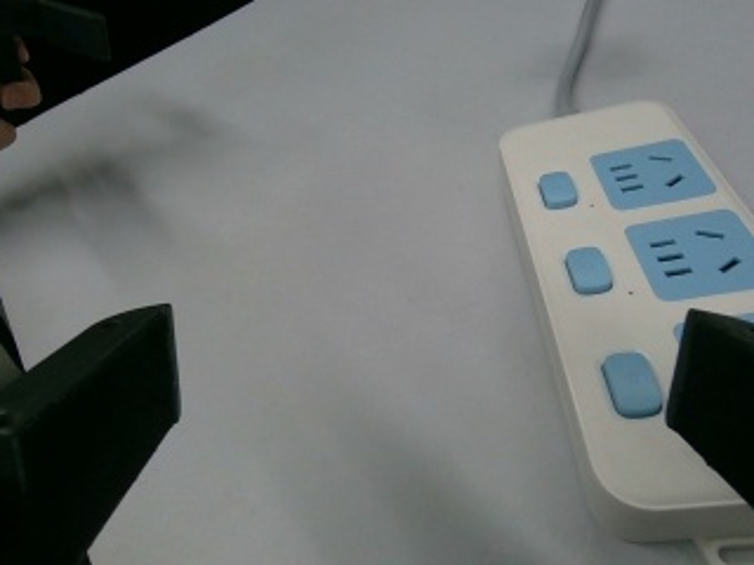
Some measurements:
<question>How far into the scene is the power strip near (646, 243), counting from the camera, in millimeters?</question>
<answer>166 mm</answer>
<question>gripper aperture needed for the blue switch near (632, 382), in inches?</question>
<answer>0.5 in</answer>
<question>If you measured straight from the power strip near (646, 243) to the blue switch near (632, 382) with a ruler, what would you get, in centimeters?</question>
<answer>5.3 cm</answer>
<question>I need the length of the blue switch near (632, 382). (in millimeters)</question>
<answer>18 mm</answer>
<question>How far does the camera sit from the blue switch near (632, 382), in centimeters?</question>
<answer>13.6 cm</answer>
